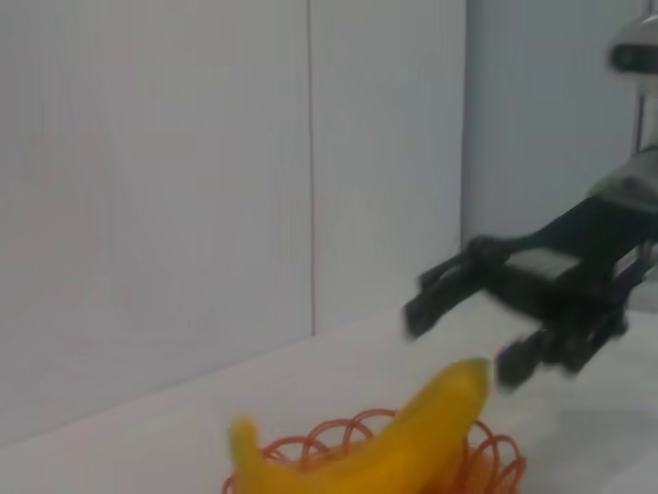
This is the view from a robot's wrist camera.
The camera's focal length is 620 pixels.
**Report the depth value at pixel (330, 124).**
28.5 in.

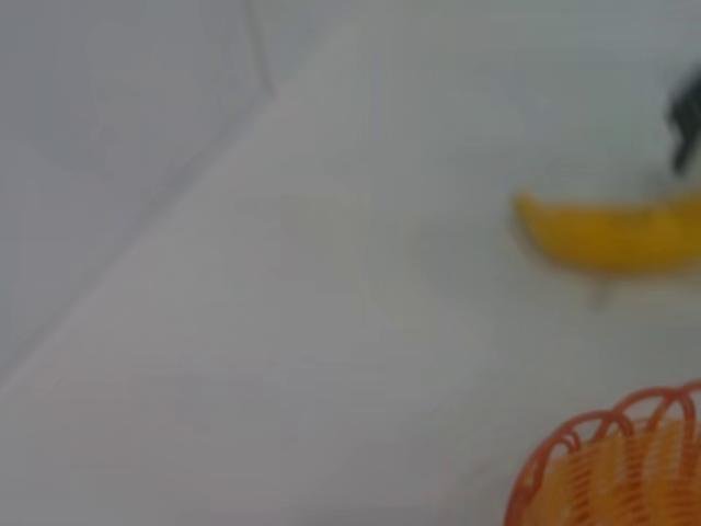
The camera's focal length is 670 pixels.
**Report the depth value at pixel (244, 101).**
23.5 in.

